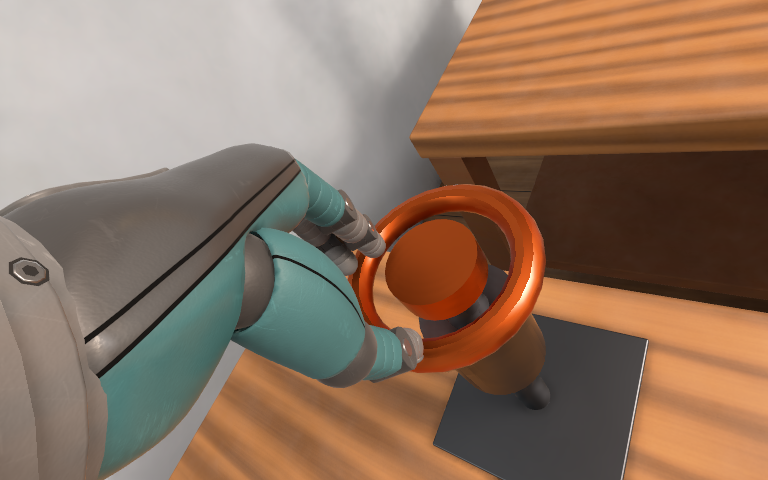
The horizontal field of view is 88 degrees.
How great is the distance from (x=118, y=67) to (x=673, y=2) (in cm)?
93.7

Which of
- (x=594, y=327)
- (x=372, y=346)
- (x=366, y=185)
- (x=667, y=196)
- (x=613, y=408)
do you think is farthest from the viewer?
(x=366, y=185)

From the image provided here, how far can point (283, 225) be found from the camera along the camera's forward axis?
11.3 centimetres

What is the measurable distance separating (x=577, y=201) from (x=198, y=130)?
91.7cm

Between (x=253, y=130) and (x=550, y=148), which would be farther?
(x=253, y=130)

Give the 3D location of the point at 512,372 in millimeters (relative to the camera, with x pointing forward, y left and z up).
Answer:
(251, -81, -83)

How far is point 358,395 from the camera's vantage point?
47.7cm

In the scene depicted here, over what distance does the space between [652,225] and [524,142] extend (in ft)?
1.58

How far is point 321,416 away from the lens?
486 millimetres

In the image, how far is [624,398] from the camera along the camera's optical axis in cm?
34.3

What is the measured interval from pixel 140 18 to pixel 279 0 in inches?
13.89

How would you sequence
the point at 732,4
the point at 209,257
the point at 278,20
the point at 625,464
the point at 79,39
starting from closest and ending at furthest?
the point at 209,257
the point at 625,464
the point at 732,4
the point at 79,39
the point at 278,20

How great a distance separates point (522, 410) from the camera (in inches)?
14.80

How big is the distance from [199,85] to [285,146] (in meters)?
0.25

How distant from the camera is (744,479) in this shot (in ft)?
0.94

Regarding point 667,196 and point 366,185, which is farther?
point 366,185

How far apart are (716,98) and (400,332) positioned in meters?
0.53

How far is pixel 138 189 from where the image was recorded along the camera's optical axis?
2.83 inches

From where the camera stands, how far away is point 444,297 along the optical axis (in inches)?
7.52

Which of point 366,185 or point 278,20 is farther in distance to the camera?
point 366,185

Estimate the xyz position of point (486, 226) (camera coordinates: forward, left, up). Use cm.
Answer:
(87.7, -22.5, 3.0)

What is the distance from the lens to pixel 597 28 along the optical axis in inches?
24.98

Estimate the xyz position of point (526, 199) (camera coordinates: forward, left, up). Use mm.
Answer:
(1416, -504, 143)
